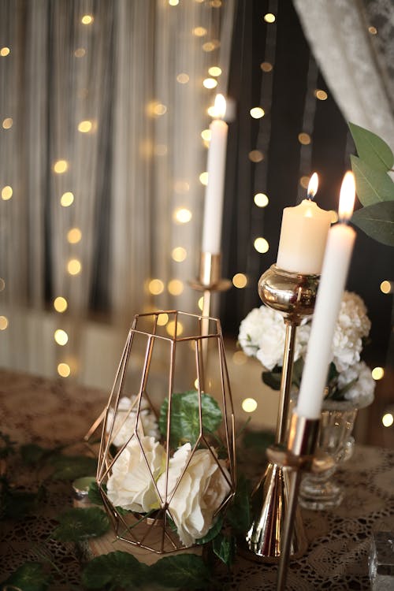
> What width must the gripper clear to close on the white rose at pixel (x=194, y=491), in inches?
approx. 2.4 inches
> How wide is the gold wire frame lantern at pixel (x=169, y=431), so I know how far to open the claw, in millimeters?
approx. 126 millimeters
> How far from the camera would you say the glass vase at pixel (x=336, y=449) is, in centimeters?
approx. 95.8 centimeters
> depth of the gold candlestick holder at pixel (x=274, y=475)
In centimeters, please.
approx. 87.1 centimeters
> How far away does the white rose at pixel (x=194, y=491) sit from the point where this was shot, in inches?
approx. 31.2 inches
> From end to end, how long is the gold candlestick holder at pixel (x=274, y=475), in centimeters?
approx. 26.6 centimeters
